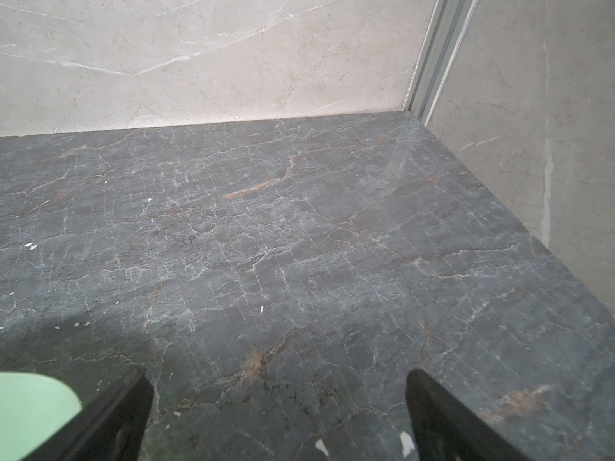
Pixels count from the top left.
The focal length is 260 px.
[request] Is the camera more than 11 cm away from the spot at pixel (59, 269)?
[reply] yep
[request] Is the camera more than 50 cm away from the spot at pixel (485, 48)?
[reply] nope
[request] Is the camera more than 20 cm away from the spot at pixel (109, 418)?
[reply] nope
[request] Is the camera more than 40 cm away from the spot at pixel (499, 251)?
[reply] nope
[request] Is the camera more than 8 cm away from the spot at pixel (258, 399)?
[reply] yep
